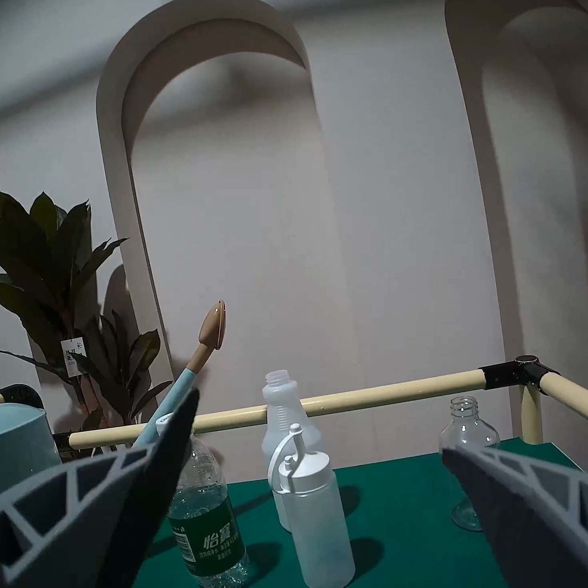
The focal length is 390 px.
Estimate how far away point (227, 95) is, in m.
1.46
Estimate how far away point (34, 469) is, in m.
0.35
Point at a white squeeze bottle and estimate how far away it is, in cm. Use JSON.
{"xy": [306, 475], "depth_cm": 32.9}
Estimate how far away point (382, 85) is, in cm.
125.6
